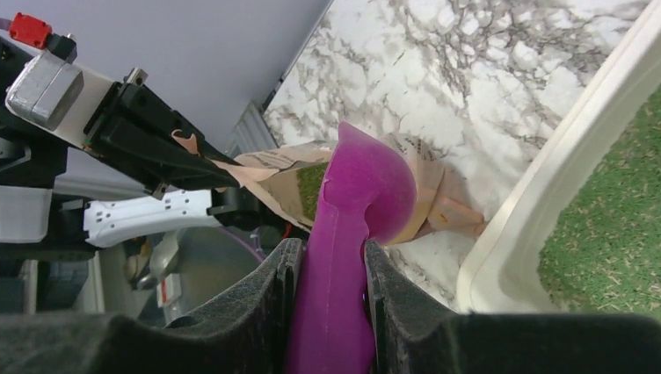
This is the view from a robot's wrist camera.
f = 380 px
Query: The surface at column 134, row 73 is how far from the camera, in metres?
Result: 0.316m, roughly.
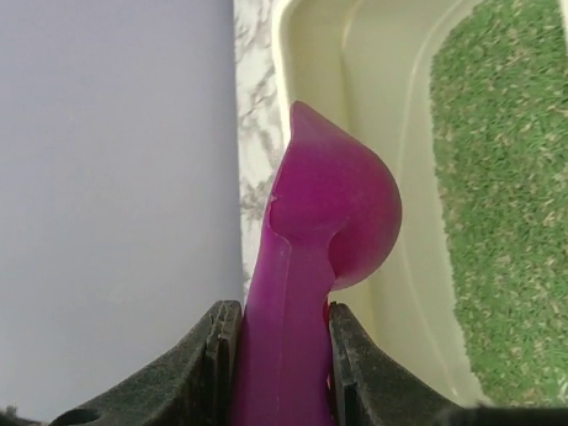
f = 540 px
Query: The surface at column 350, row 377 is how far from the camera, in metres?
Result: 0.089m, roughly.
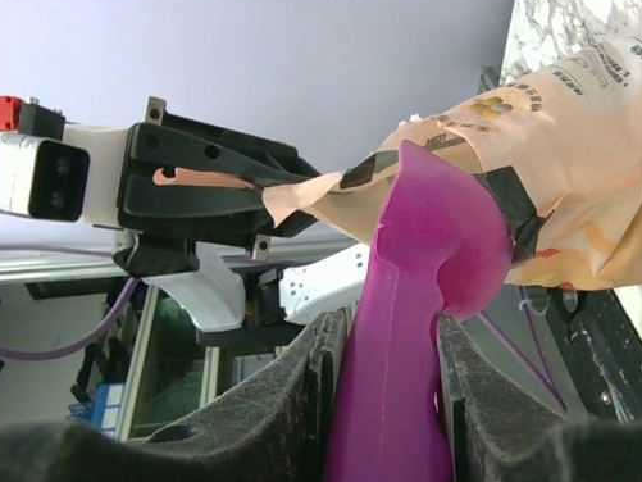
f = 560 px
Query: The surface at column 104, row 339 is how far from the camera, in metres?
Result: 2.803m, roughly.
